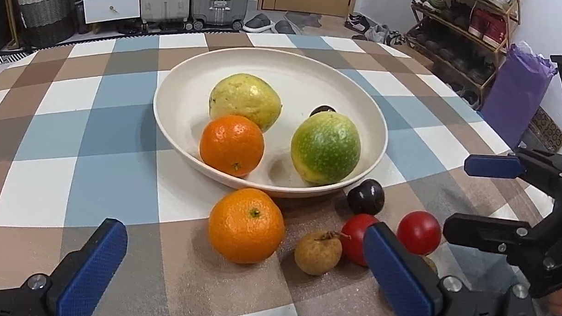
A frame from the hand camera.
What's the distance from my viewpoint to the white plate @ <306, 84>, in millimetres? 299 millimetres
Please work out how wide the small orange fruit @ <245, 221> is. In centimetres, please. 3.9 centimetres
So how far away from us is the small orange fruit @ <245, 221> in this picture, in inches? 5.3 inches
